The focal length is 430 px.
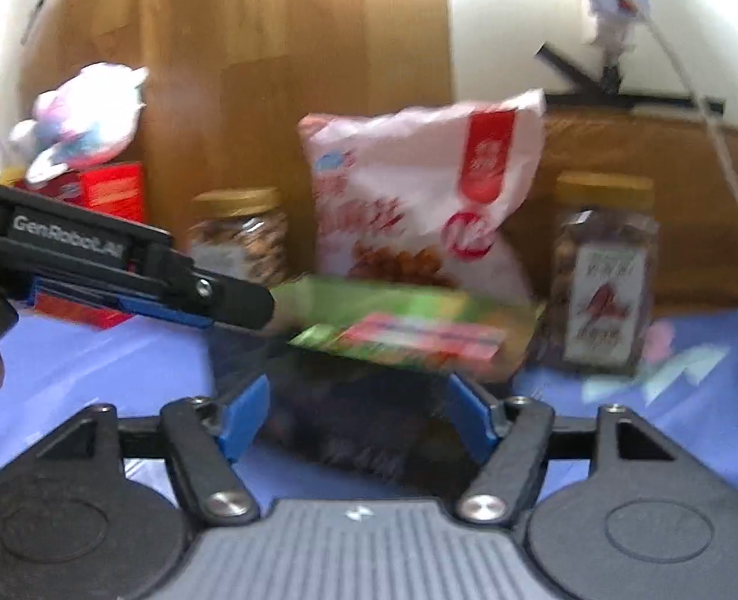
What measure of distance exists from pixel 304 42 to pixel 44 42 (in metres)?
0.534

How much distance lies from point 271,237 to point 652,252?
0.363 metres

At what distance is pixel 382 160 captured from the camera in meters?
0.375

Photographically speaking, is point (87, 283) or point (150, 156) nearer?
point (87, 283)

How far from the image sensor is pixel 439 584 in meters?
0.043

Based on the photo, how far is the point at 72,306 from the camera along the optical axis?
0.469 meters

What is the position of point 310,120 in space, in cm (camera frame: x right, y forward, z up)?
(-5.9, 41.7, 18.4)

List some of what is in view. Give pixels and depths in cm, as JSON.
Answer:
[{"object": "plush toy", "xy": [84, 120], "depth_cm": 38.8}]

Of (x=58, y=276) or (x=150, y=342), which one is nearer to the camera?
(x=58, y=276)

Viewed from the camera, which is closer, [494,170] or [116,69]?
[494,170]

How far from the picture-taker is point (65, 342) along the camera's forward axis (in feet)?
1.323

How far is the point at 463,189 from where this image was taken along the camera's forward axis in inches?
14.05

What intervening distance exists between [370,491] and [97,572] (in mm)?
203

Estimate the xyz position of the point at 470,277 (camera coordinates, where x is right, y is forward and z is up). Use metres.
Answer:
(0.085, 0.355, 0.018)

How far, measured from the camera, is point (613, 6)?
0.882 feet

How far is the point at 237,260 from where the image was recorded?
0.413 meters

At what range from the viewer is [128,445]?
0.081 m

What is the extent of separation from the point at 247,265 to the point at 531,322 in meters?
0.276
